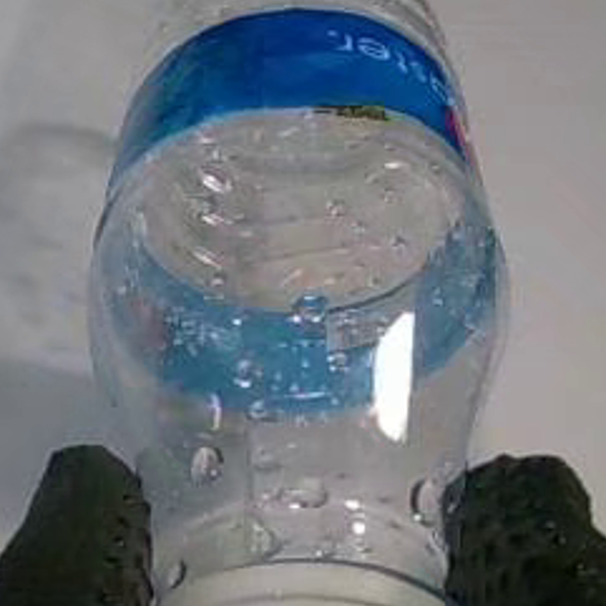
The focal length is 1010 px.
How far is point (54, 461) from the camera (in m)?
0.10
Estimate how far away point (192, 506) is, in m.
0.09
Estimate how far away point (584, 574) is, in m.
0.07
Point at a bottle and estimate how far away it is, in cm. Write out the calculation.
Position in the image: (300, 265)
Edge pixels: (99, 373), (486, 373)
Size in pixels = 486 - 99 = 387 px
Physical size ≈ 4.3 cm
Depth = focal length · physical size / size in pixels = 1010 · 4.3 / 387 = 11.2 cm
